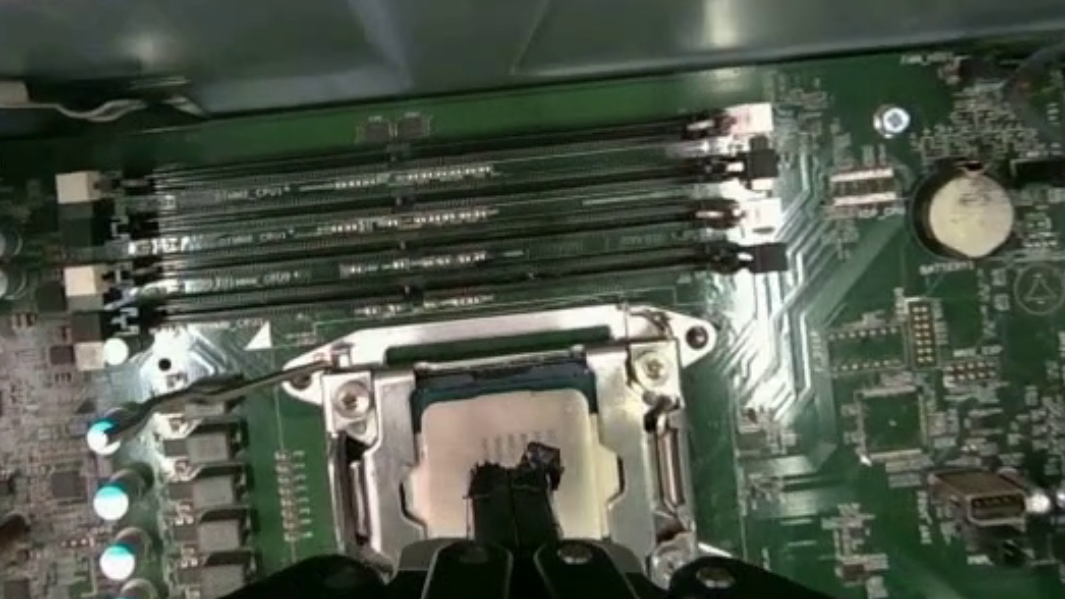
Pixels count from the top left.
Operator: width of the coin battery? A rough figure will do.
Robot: Roughly 2 cm.
